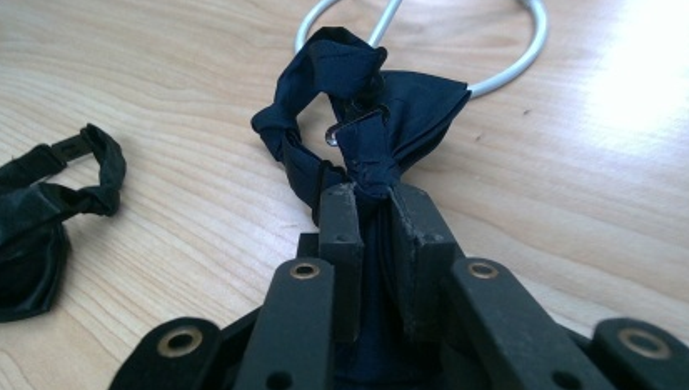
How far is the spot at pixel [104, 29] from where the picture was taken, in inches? 10.8 inches.
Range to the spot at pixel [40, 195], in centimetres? 13.1 centimetres.
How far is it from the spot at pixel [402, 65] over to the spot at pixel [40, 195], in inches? 6.6 inches.
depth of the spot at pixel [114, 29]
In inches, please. 10.7 inches.
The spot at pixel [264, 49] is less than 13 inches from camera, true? Yep.
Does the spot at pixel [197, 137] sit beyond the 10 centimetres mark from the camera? Yep.
